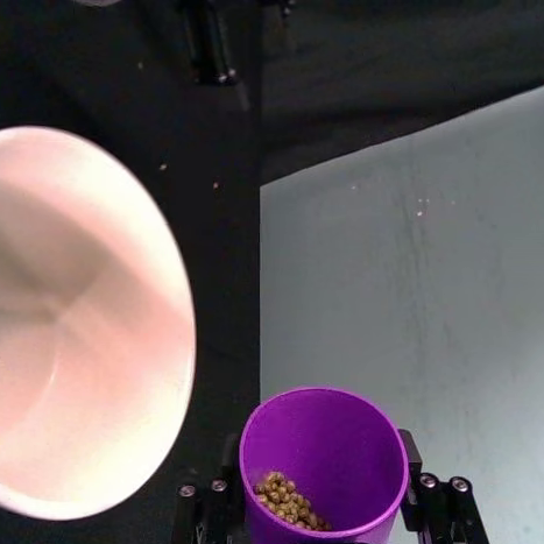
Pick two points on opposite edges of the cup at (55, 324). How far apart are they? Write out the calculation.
True span ≈ 12.4 cm
Edge pixels: (55, 131), (55, 518)
Span in pixels = 518 - 131 = 387 px
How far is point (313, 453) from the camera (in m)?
0.168
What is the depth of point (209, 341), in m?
0.402
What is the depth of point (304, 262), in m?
0.868
